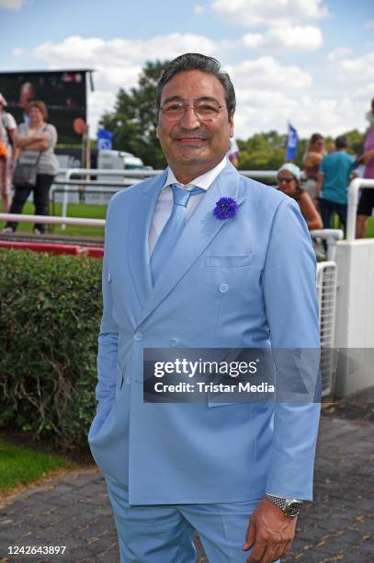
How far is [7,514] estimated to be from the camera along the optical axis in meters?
5.09

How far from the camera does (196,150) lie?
2645 millimetres

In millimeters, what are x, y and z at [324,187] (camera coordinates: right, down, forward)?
(2017, -1378, 12852)

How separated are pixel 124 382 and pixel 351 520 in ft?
9.42

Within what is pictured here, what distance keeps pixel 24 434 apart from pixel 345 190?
747 cm

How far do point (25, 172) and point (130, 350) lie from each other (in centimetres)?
987

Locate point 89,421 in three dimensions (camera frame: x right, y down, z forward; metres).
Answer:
(-0.66, 0.95, 5.96)

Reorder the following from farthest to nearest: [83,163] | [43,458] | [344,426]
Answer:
[83,163] → [344,426] → [43,458]

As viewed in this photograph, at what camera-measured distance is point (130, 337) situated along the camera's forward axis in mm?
2658

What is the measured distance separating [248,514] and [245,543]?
0.10 metres

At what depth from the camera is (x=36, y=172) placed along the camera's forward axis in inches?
477

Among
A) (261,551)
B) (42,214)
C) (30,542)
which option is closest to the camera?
(261,551)

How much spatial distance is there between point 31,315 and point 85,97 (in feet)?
80.7

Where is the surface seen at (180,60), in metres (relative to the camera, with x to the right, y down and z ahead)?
(-0.02, -0.67, 2.66)

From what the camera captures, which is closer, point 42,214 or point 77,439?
point 77,439

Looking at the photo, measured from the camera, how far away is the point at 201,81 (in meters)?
2.63

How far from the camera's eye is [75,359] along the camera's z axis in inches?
236

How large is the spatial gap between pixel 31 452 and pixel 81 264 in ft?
4.48

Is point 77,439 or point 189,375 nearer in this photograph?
point 189,375

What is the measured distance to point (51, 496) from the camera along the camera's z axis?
213 inches

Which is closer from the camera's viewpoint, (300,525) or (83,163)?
(300,525)

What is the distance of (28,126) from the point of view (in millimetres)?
12094

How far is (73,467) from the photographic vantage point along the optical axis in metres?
5.93
